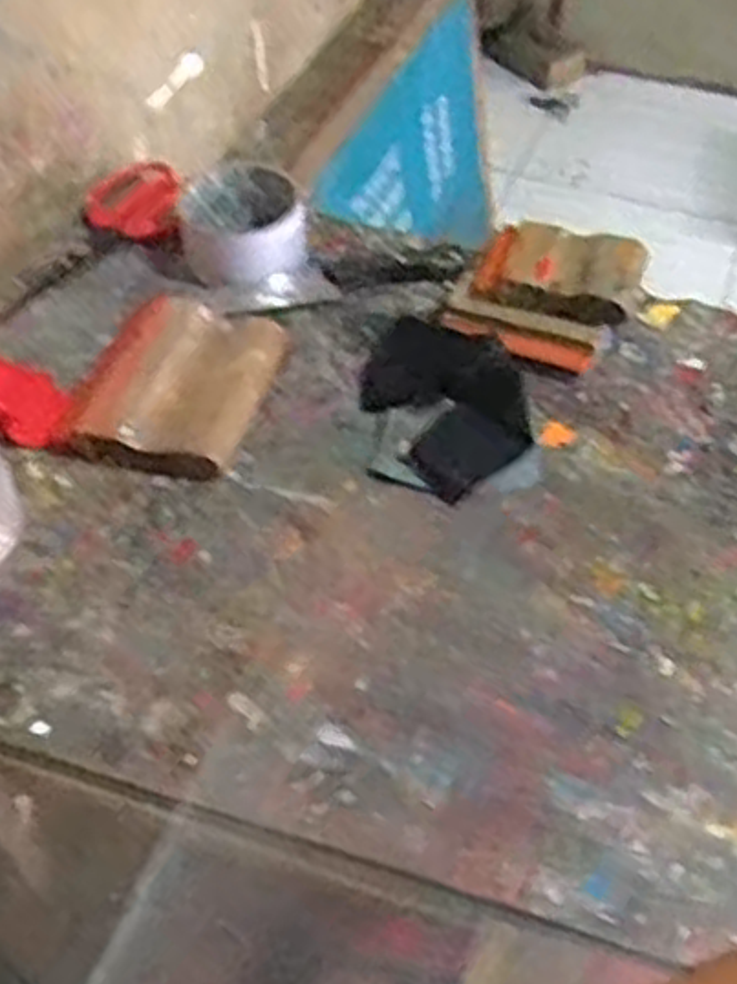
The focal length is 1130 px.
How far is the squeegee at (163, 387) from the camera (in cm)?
68.5
